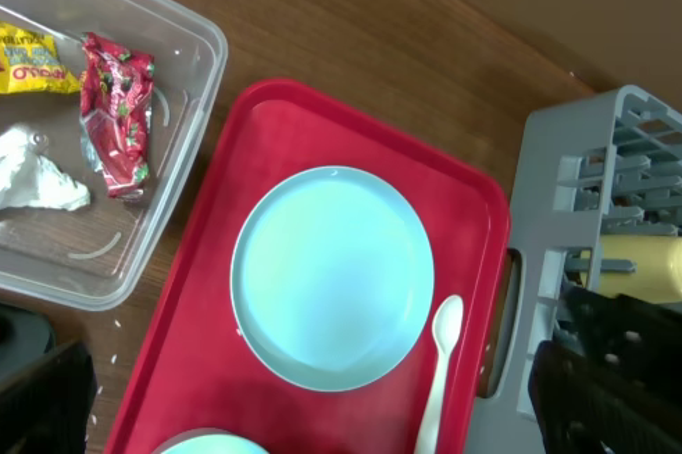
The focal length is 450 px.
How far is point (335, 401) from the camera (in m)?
0.38
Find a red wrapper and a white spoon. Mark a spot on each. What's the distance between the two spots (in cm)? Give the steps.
Red wrapper: pixel (115, 78), depth ≈ 32.6 cm
White spoon: pixel (449, 314), depth ≈ 42.1 cm
Offset across the image ≈ 33.3 cm
Depth offset = 42.1 - 32.6 = 9.5 cm
Distance = √(offset across the image² + depth offset²) = √(33.3² + 9.5²) = 34.6 cm
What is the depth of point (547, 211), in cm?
43.2
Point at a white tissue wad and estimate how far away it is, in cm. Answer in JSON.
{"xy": [11, 178], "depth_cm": 29.1}
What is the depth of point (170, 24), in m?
0.28
